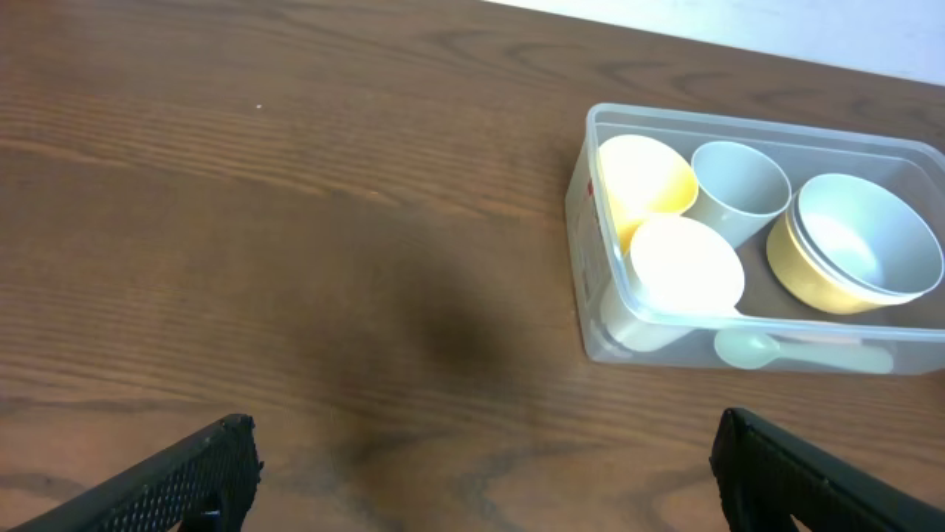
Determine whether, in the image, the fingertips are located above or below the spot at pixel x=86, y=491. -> above
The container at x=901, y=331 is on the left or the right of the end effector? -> right
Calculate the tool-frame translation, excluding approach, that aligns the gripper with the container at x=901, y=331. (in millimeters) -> right by 283 and down by 104
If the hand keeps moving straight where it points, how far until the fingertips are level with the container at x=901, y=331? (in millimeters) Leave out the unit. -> 197
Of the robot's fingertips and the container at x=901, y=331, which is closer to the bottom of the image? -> the robot's fingertips
